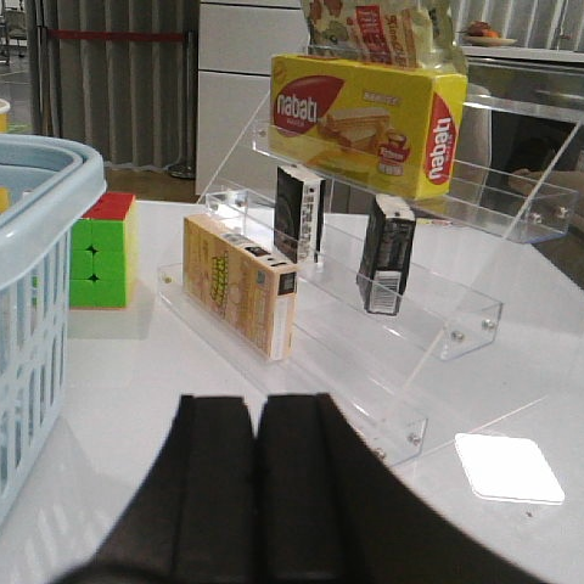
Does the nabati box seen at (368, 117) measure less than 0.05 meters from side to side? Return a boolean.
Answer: false
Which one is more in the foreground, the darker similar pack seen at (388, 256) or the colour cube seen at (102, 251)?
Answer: darker similar pack
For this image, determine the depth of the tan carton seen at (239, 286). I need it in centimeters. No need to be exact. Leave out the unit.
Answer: 51
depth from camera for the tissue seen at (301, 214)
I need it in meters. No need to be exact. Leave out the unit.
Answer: 0.49
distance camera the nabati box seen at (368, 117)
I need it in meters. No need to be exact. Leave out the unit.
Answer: 0.47
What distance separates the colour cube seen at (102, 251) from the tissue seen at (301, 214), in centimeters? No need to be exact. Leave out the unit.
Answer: 19
